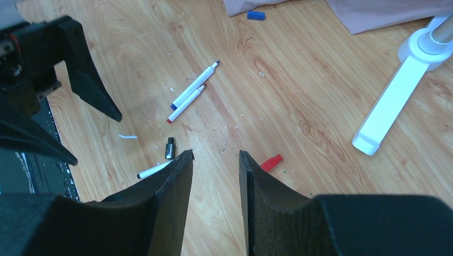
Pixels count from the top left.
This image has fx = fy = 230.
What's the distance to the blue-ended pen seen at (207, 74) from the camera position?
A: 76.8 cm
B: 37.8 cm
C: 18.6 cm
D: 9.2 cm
B
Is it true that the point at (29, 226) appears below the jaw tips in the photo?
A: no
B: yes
B
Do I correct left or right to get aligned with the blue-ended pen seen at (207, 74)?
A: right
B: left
B
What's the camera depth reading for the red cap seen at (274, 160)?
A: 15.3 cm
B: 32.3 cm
B
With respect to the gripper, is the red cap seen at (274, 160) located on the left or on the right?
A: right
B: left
A
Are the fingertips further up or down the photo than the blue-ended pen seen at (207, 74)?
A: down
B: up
A
